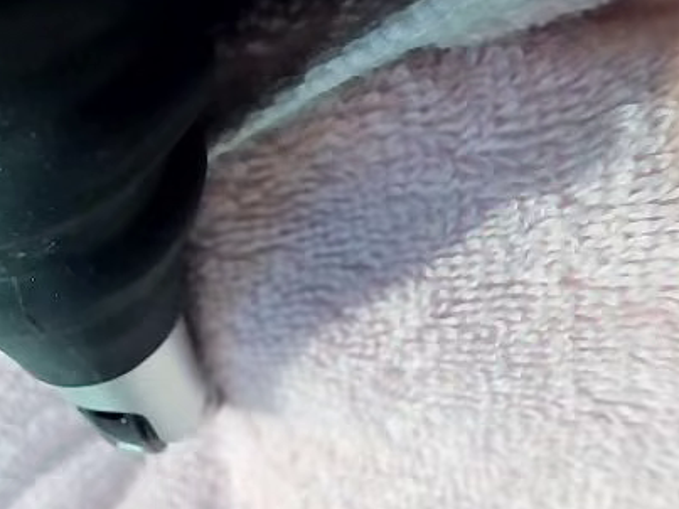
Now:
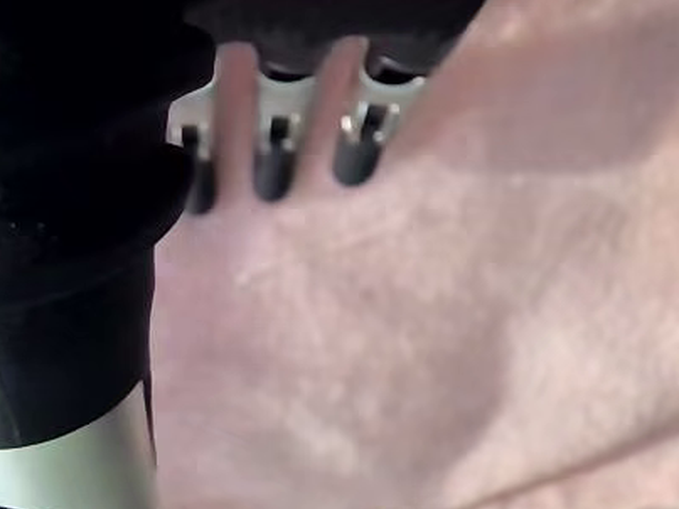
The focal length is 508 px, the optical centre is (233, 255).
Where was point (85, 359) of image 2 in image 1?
on the gripper
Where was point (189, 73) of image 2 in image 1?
on the gripper
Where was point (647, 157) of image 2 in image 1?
out of view
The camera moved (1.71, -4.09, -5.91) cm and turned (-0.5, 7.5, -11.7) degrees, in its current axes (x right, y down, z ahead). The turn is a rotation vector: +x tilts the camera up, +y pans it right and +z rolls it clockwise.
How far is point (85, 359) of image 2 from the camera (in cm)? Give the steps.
Same point in image 1: it moves with the camera, so can't triangulate
Estimated depth: about 6.9 cm
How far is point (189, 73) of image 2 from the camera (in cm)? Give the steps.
Same point in image 1: it moves with the camera, so can't triangulate
Estimated depth: about 6.1 cm
